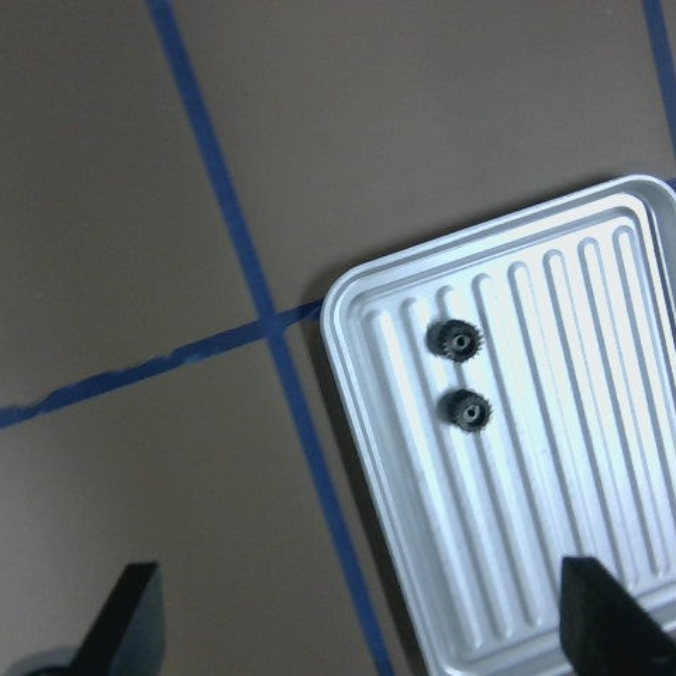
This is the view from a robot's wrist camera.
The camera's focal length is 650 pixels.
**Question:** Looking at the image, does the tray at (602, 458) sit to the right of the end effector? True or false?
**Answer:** True.

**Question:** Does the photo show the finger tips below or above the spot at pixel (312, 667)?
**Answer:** In the photo, the finger tips are above the spot at pixel (312, 667).

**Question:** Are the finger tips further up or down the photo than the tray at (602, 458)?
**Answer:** In the photo, the finger tips appear further down.

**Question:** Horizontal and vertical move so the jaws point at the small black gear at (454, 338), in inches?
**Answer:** The move is 2.4 inches to the right and 1.6 inches up.

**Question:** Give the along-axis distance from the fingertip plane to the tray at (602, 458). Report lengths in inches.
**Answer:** The tray at (602, 458): 7.7 inches.

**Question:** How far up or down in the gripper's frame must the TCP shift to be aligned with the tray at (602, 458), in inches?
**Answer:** The up/down offset of the tray at (602, 458) from the tool axis, in the tool frame, is 1.1 inches down.

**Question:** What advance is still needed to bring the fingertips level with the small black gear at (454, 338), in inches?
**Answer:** The small black gear at (454, 338) is 6.9 inches ahead.

